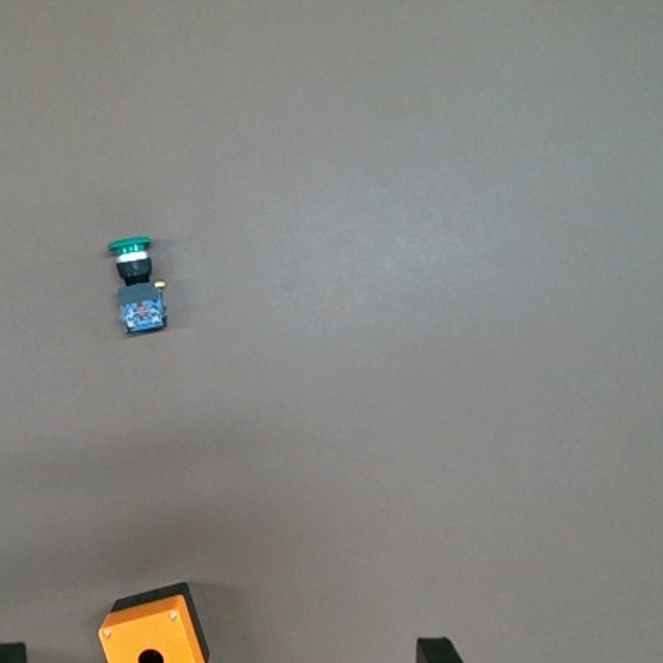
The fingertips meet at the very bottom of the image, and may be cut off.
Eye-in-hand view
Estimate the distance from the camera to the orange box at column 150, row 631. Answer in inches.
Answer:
I'd say 21.9 inches.
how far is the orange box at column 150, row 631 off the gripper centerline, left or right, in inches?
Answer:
It comes to 3.3 inches to the left.
